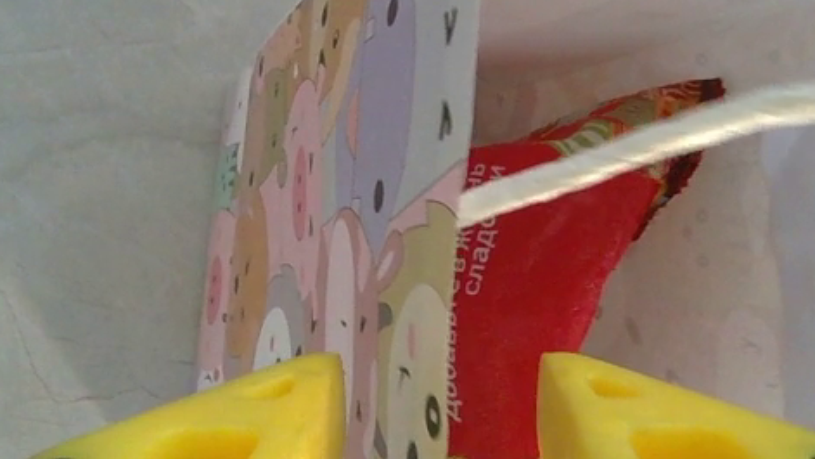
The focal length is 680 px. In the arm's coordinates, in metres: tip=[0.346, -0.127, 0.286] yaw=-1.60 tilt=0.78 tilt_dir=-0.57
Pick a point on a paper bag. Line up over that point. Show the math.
Paper bag: pixel (786, 290)
Where the gripper would land: (186, 300)
Offset right in the picture ≈ 0.132 m
Offset up in the picture ≈ 0.009 m
Picture right, in the arm's axes = (cos(yaw), sin(yaw)) = (cos(-1.60), sin(-1.60)) = (-0.029, -1.000)
Picture up, in the arm's axes = (-sin(yaw), cos(yaw)) = (1.000, -0.029)
Move = offset right · picture right + offset up · picture up = 0.132 · (-0.029, -1.000) + 0.009 · (1.000, -0.029) = (0.005, -0.132) m
Target = tip + move = (0.346, -0.127) + (0.005, -0.132) = (0.351, -0.259) m
Distance to move = √(0.005² + (-0.132)²) = 0.132 m
Lined up before moving (within 0.02 m)? 0.132 ≥ 0.02, so no
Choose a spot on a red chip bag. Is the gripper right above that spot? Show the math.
Red chip bag: pixel (533, 267)
Where the gripper would land: (186, 300)
Offset right in the picture ≈ 0.070 m
Offset up in the picture ≈ 0.016 m
Picture right, in the arm's axes = (cos(yaw), sin(yaw)) = (cos(-1.60), sin(-1.60)) = (-0.029, -1.000)
Picture up, in the arm's axes = (-sin(yaw), cos(yaw)) = (1.000, -0.029)
Move = offset right · picture right + offset up · picture up = 0.070 · (-0.029, -1.000) + 0.016 · (1.000, -0.029) = (0.014, -0.070) m
Target = tip + move = (0.346, -0.127) + (0.014, -0.070) = (0.360, -0.197) m
Distance to move = √(0.014² + (-0.070)²) = 0.071 m
Lined up (within 0.02 m)? 0.071 ≥ 0.02, so no
